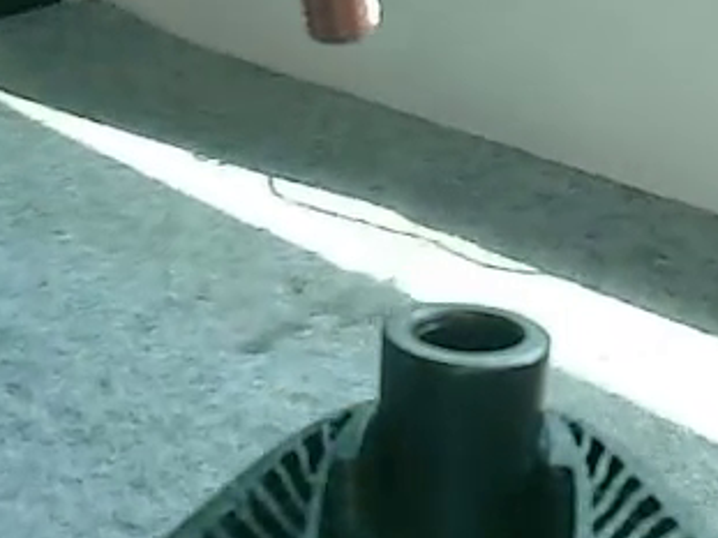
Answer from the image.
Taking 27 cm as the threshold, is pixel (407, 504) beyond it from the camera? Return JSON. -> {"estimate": false}
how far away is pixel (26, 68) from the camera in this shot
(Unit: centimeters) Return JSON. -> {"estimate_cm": 66.9}
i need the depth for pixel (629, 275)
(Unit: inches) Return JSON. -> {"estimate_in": 17.6}
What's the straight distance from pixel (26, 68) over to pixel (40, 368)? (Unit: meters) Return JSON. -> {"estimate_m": 0.332}
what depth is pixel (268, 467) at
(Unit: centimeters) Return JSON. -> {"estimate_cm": 11.4}
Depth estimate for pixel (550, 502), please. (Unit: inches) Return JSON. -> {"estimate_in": 4.5}
